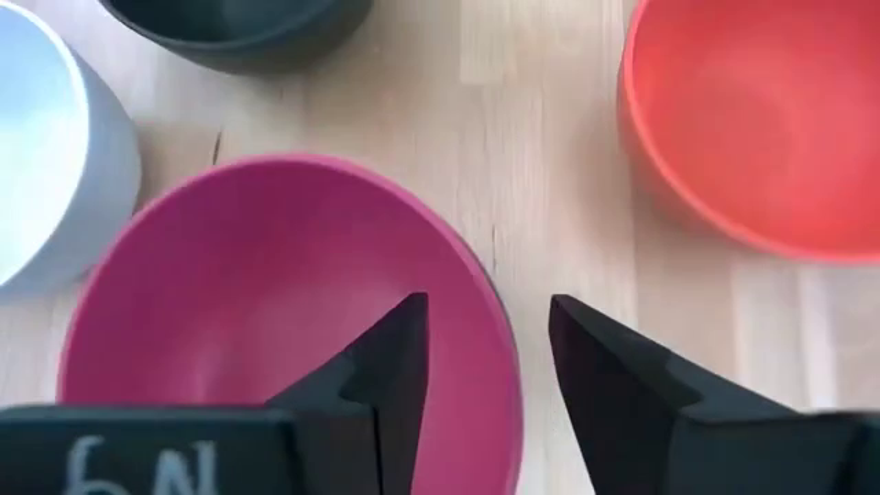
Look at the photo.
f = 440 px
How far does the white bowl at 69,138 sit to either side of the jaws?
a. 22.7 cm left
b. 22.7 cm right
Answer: a.
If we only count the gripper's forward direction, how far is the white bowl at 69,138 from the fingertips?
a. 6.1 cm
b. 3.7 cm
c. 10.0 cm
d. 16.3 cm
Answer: d.
